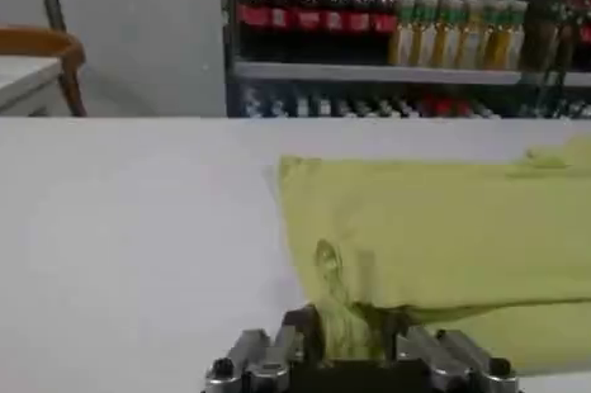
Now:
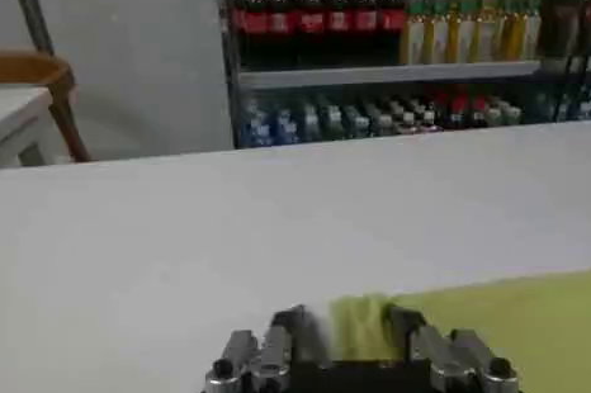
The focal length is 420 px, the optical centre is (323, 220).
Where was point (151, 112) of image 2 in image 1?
[155, 95]
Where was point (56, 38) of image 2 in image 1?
[70, 18]
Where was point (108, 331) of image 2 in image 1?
[90, 223]
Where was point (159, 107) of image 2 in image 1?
[162, 90]
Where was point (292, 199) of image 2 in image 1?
[251, 154]
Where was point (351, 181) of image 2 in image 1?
[304, 146]
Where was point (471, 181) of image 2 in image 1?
[403, 153]
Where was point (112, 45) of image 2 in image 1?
[122, 28]
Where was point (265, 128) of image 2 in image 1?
[259, 116]
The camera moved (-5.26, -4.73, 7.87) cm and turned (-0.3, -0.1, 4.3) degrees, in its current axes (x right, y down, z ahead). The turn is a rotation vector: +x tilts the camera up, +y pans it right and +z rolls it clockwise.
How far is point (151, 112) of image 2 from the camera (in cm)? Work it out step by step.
Match in image 1: (155, 95)
Lens distortion: small
Corrected for the turn = (155, 95) rotated by (0.3, 0.1, -4.3) degrees = (147, 106)
Shift in y = 106 − 112 = -6 px, too small to triangulate
Depth by eye ≈ 165.5 cm
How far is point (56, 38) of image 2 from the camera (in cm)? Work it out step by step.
Match in image 1: (70, 18)
Lens distortion: small
Corrected for the turn = (70, 18) rotated by (0.3, 0.1, -4.3) degrees = (56, 35)
Shift in y = 35 − 38 = -3 px, too small to triangulate
Depth by eye ≈ 147.4 cm
